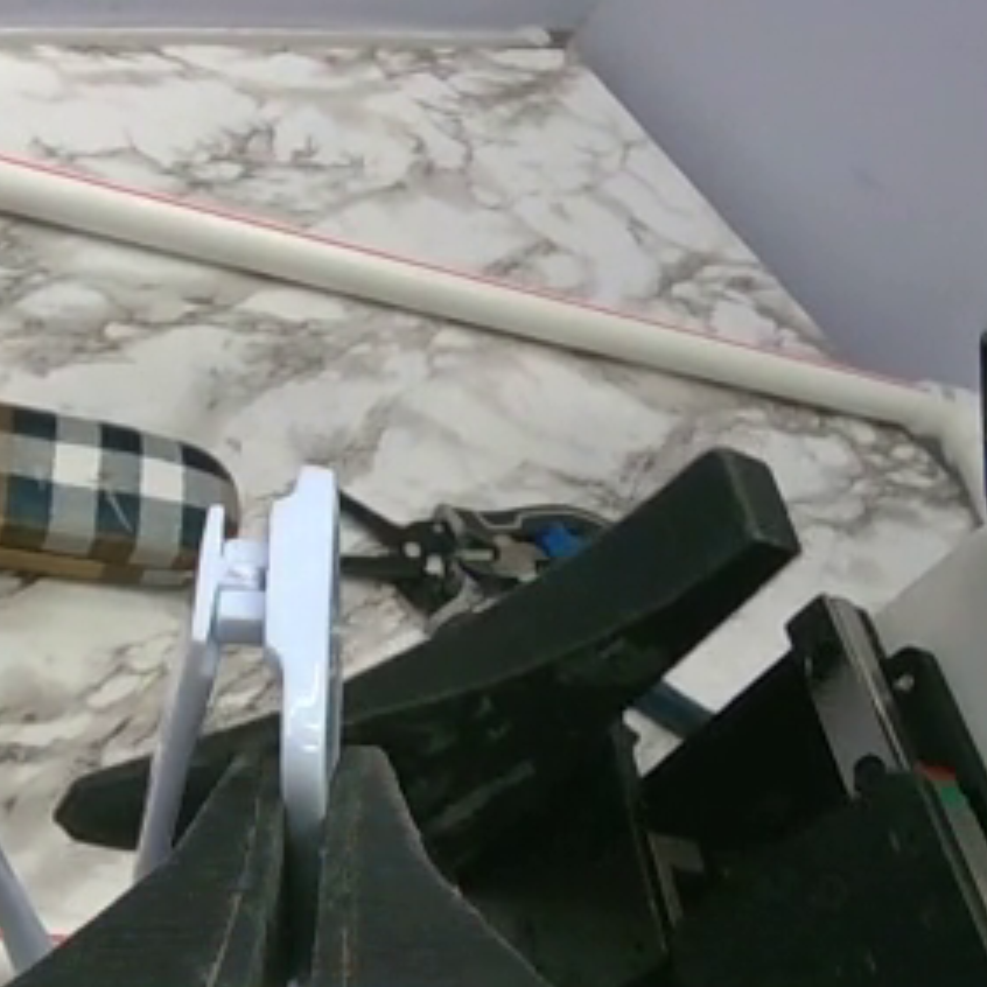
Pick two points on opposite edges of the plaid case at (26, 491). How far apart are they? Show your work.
Real span: about 6.2 cm
Endpoints: (16, 570), (37, 410)
Apparent span = sqrt((37 - 16)^2 + (570 - 410)^2) = 161 px
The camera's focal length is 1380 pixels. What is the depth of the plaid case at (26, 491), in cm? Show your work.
Distance = focal length * real span / apparent span = 1380 * 6.2 / 161 = 53.1 cm
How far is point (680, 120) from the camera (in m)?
0.974
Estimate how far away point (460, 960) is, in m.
0.087
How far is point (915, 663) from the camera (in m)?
0.196
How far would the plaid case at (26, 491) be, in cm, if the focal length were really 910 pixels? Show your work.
Distance = focal length * real span / apparent span = 910 * 6.2 / 161 = 35.0 cm
